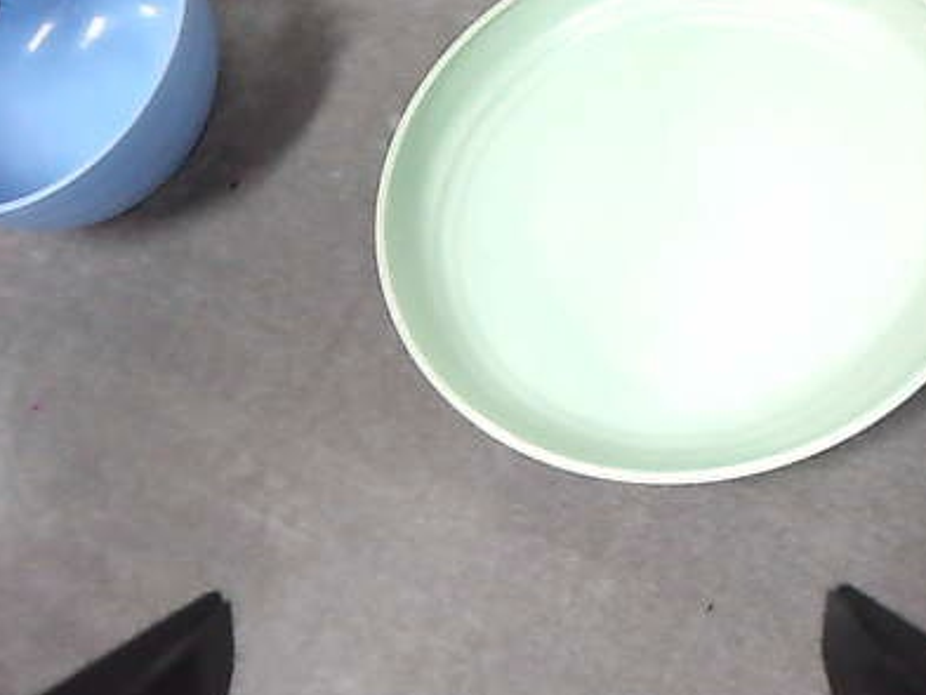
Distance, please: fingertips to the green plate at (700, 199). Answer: 253 millimeters away.
